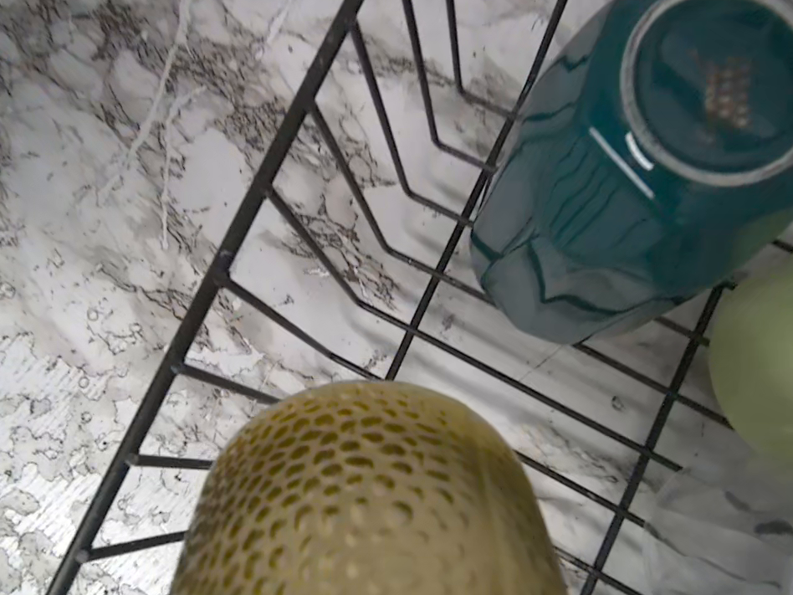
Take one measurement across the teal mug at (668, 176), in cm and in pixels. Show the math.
True size ≈ 7.0 cm
Opposite edges: (554, 62), (749, 257)
Apparent size = √((749 - 554)² + (257 - 62)²) = 276 px
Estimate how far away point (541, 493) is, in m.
0.257
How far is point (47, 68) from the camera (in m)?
0.285
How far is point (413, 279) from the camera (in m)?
0.268
